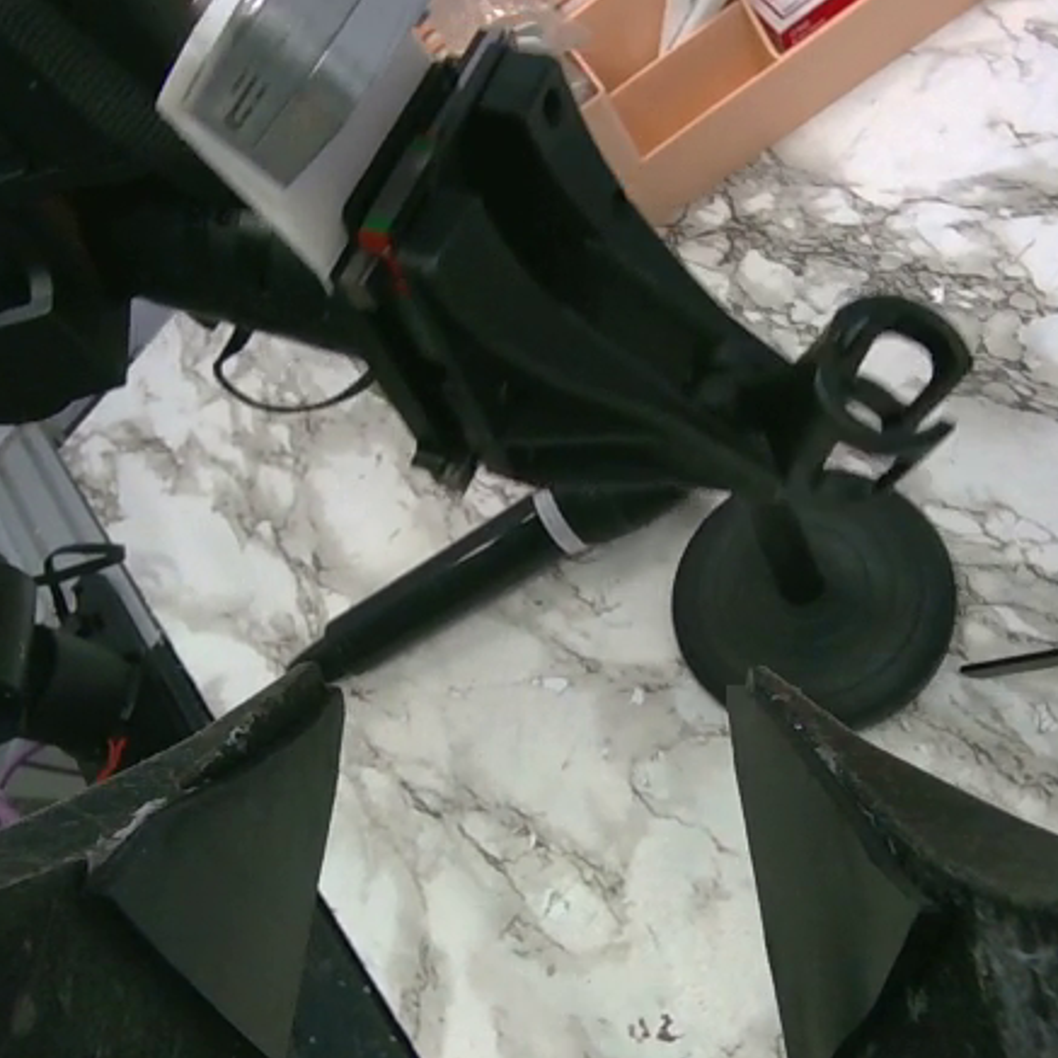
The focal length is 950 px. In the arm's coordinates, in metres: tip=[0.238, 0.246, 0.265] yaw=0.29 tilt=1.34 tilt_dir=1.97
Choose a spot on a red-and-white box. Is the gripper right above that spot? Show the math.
Red-and-white box: pixel (800, 18)
Going straight down, the gripper lands at: (849, 877)
Gap right in the picture ≈ 0.041 m (measured in the arm's xy plane; from this camera angle, the point appears left of the landing spot)
Gap up in the picture ≈ 0.394 m
Picture right, in the arm's axes = (cos(yaw), sin(yaw)) = (cos(0.29), sin(0.29)) = (0.958, 0.286)
Picture up, in the arm's axes = (-sin(yaw), cos(yaw)) = (-0.286, 0.958)
Move = gap right × picture right + gap up × picture up = 0.041 × (0.958, 0.286) + 0.394 × (-0.286, 0.958) = (-0.073, 0.389) m
Target = tip + move = (0.238, 0.246) + (-0.073, 0.389) = (0.165, 0.635) m
Distance to move = √((-0.073)² + 0.389²) = 0.396 m
Lined up (within 0.02 m)? 0.396 ≥ 0.02, so no
